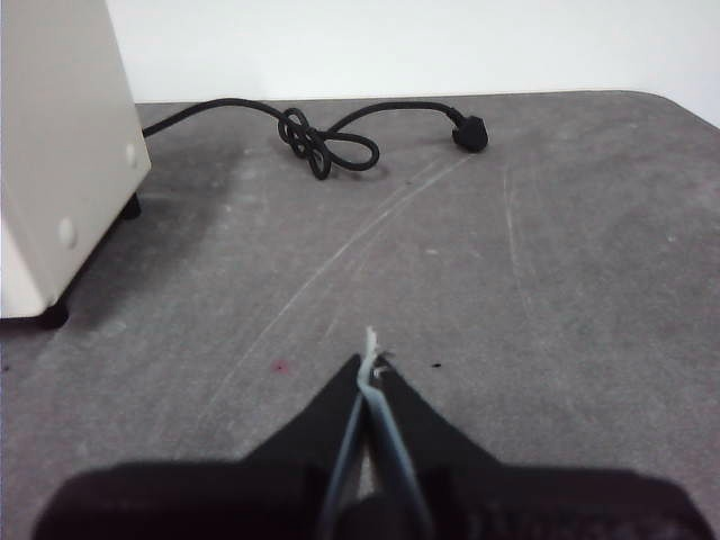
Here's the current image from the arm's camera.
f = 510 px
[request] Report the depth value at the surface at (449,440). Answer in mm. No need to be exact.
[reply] 85
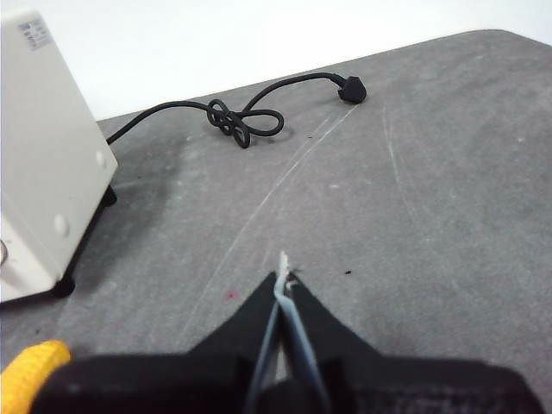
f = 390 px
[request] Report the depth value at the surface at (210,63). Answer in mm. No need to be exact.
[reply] 687
